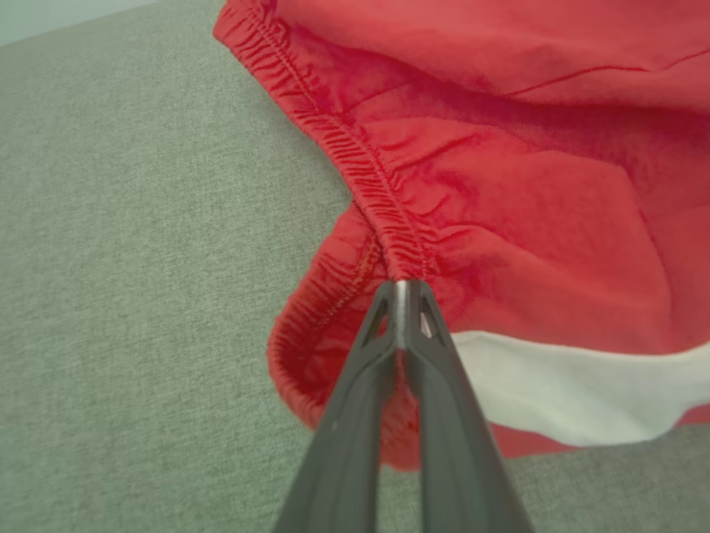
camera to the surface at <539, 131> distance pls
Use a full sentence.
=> In this image, the depth of the surface at <539, 131> is roughly 129 mm.
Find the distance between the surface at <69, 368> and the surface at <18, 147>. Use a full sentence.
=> The distance separating the surface at <69, 368> and the surface at <18, 147> is roughly 132 mm.
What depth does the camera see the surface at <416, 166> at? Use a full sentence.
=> From the lens, the surface at <416, 166> is about 135 mm away.
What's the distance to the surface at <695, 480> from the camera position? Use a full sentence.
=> From the look of it, the surface at <695, 480> is 98 mm from the camera.
